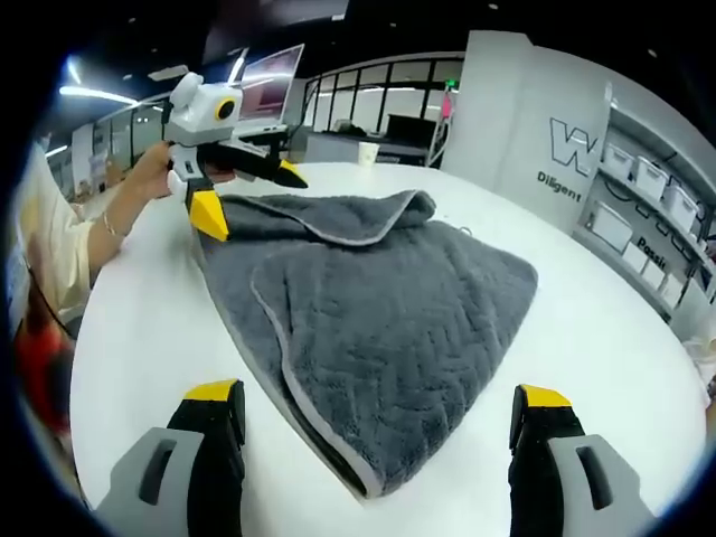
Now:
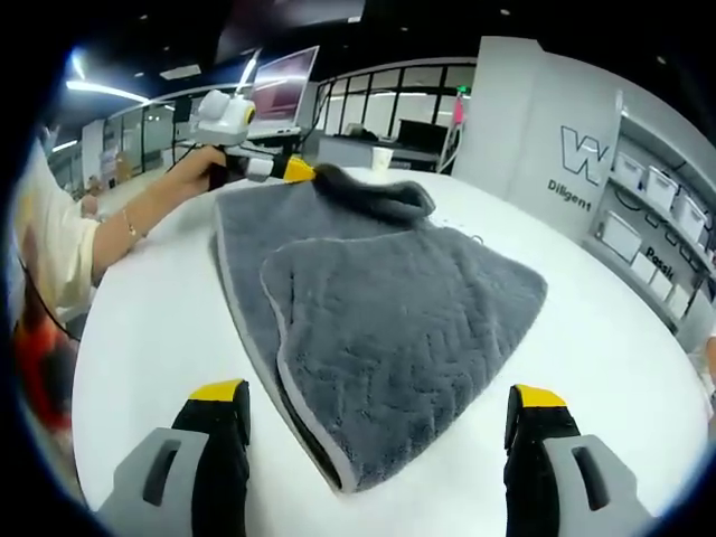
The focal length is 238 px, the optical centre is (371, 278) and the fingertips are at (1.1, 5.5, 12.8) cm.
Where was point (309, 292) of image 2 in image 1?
[306, 297]
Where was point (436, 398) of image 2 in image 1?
[446, 395]
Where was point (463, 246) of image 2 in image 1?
[453, 239]
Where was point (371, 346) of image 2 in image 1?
[375, 347]
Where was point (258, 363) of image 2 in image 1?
[259, 372]
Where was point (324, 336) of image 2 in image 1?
[326, 341]
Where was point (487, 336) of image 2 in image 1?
[486, 328]
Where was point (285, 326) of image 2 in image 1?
[285, 334]
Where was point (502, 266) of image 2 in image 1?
[492, 257]
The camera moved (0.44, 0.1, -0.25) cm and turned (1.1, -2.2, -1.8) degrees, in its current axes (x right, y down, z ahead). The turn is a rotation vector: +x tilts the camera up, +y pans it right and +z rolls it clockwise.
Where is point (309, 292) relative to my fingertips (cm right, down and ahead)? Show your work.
Match in image 1: (306, 297)
Lens distortion: small
Corrected for the turn = (306, 297) rotated by (-1.1, 2.2, 1.8) degrees = (315, 300)
Disparity in y = 300 - 292 = 8 px, too small to triangulate
Estimated depth ~ 19.5 cm
Right of the camera = (x - centre x) * depth / focal length = (309 - 371) * 19.5 / 238 = -5.1 cm
Down from the camera = (y - centre y) * depth / focal length = (292 - 278) * 19.5 / 238 = 1.1 cm
From the fingertips = (right, down, depth) - fingertips = (-5.1, 1.1, 19.5) - (1.1, 5.5, 12.8) = (-6.2, -4.4, 6.7) cm
Would the fingertips close on that exact spot? no
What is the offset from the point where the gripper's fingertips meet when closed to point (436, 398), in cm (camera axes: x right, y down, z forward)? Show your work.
Match in image 1: (446, 395)
Lens distortion: too large to triangulate
Estimated depth ~ 13.5 cm
Right of the camera ~ 4.2 cm
Down from the camera ~ 7.8 cm
From the fingertips = (right, down, depth) - fingertips = (4.2, 7.8, 13.5) - (1.1, 5.5, 12.8) = (3.1, 2.3, 0.7) cm
Would the fingertips close on that exact spot? no
